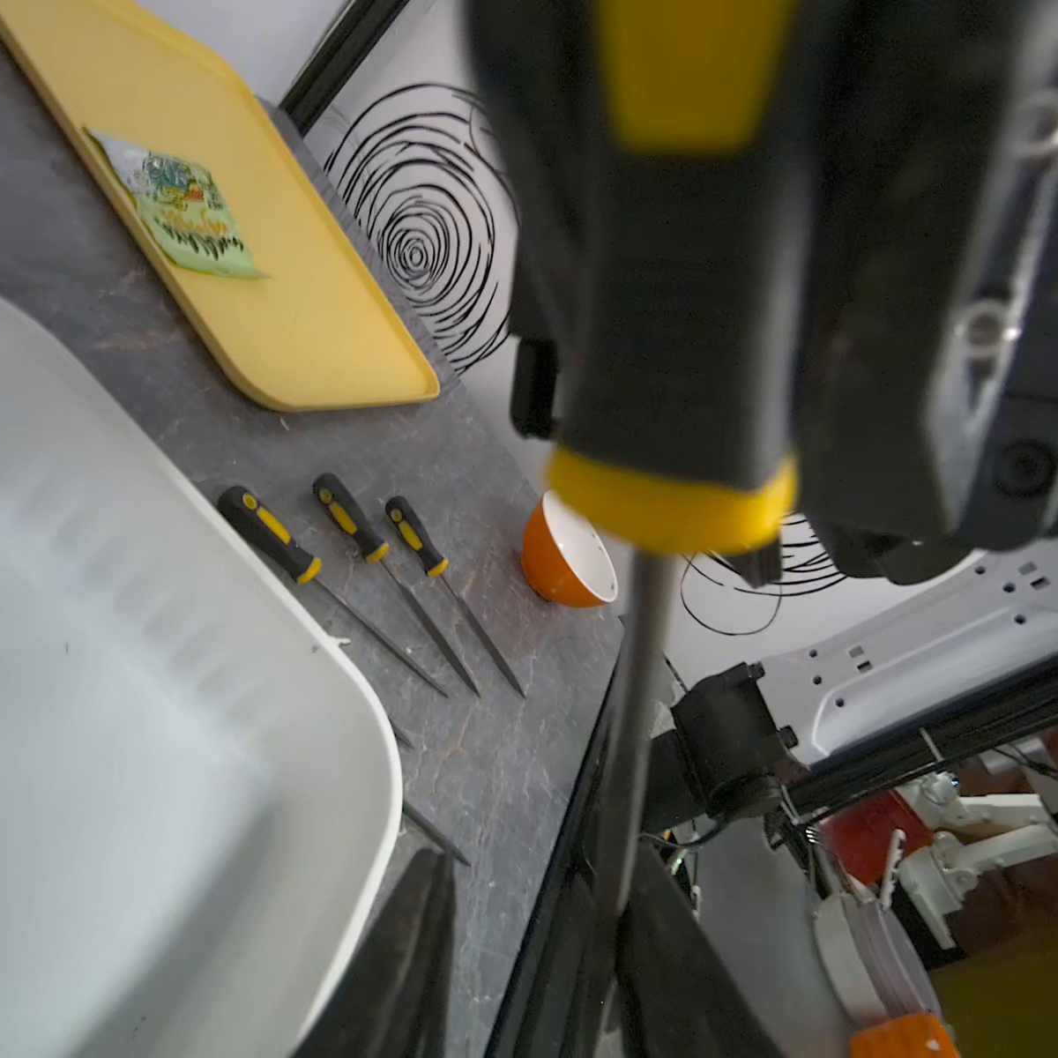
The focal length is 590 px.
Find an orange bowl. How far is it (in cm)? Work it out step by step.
Pixel: (550, 560)
Edges: (537, 505), (587, 606)
Apparent size = sqrt((587 - 537)^2 + (606 - 505)^2) = 113 px
Actual size ≈ 9.9 cm
Distance from the camera = focal length * actual size / apparent size = 590 * 9.9 / 113 = 51.7 cm
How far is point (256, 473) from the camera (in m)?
0.351
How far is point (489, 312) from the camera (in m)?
0.749
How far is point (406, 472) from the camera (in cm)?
49.2
